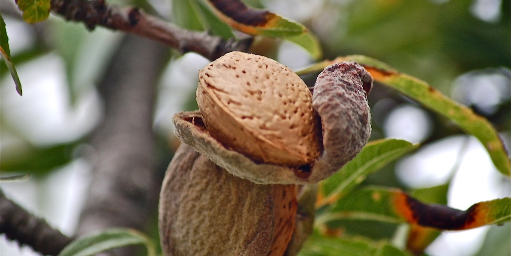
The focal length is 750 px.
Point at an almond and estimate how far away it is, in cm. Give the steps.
Location: (259, 110)
Endpoints: (204, 67), (317, 155)
Apparent size = √((317 − 204)² + (155 − 67)²) = 143 px
Real size ≈ 2.7 cm
Depth = focal length × real size / apparent size = 750 × 2.7 / 143 = 14.2 cm
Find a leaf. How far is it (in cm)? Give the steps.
Location: (361, 168)
Endpoints: (316, 202), (403, 140)
Apparent size = √((403 − 316)² + (202 − 140)²) = 107 px
Real size ≈ 2.7 cm
Depth = focal length × real size / apparent size = 750 × 2.7 / 107 = 18.9 cm
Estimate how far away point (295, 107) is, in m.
0.139
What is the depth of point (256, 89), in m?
0.139
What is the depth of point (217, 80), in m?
0.142
